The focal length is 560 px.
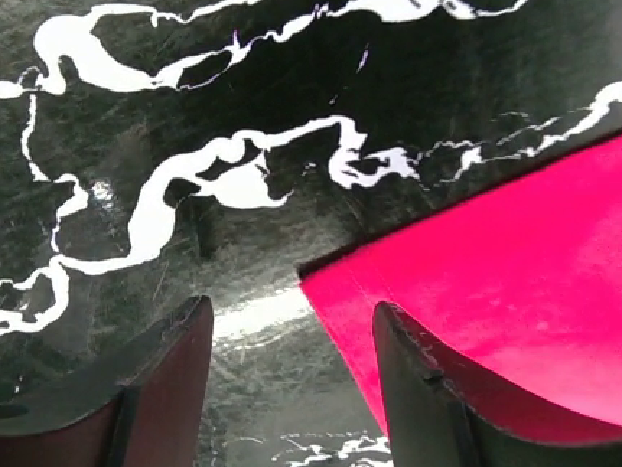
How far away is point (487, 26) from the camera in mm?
132

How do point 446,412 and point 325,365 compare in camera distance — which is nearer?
point 446,412

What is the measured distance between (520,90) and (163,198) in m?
0.095

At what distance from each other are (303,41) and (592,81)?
0.073m

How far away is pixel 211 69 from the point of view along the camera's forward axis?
0.432ft

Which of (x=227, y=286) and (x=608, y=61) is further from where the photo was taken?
(x=227, y=286)

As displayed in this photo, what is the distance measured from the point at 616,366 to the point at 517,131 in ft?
0.314

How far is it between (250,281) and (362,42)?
7.3cm

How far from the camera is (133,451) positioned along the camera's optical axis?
82 mm

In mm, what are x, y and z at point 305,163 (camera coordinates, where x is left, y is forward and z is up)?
(2, 146, 18)

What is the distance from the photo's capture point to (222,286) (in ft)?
0.534

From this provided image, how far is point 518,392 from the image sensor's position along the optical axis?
3.53 inches

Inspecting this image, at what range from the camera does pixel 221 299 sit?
16.5cm

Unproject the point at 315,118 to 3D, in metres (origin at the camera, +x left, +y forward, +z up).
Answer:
(-0.001, 0.140, 0.028)

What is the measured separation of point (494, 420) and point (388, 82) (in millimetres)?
87

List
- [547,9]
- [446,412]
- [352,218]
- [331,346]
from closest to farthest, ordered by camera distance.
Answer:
[446,412]
[547,9]
[352,218]
[331,346]

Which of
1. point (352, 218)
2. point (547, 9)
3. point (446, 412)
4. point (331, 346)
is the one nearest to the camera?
point (446, 412)

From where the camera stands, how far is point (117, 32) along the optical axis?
12.6 cm

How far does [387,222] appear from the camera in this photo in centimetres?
15.7

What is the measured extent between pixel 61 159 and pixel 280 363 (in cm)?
9.0

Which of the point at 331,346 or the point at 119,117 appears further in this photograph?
the point at 331,346

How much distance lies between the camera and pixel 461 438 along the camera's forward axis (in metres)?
0.074

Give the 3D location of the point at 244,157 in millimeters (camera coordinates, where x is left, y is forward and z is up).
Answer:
(17, 144, 19)
